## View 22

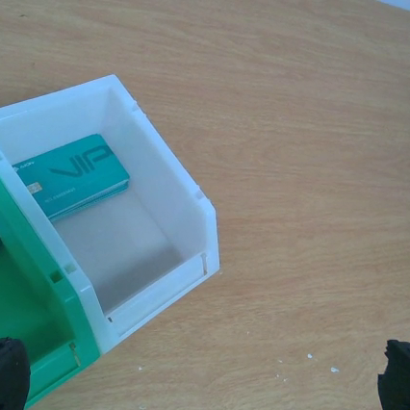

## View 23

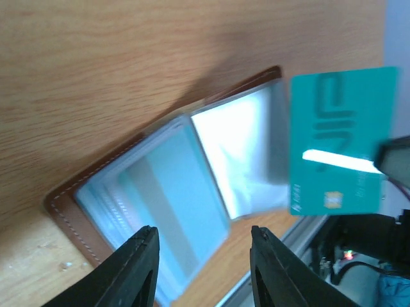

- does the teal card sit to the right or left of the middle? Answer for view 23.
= right
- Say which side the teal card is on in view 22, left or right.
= left
